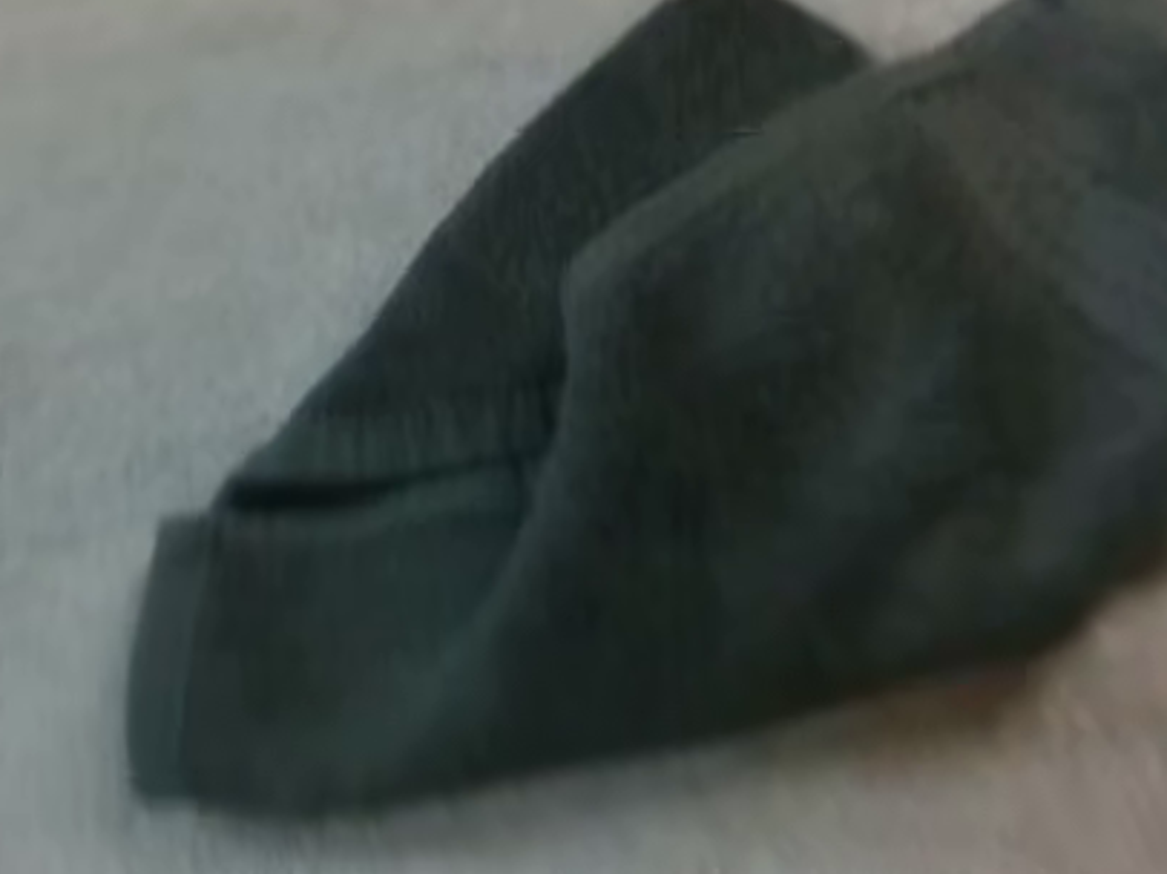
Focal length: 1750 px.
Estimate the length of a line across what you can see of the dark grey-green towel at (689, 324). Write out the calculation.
Real size ≈ 14.7 cm
Opposite edges: (631, 36), (769, 718)
Size in pixels = √((769 − 631)² + (718 − 36)²) = 696 px
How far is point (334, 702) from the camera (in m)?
0.358
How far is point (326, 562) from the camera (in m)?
0.367
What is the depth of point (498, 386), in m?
0.358
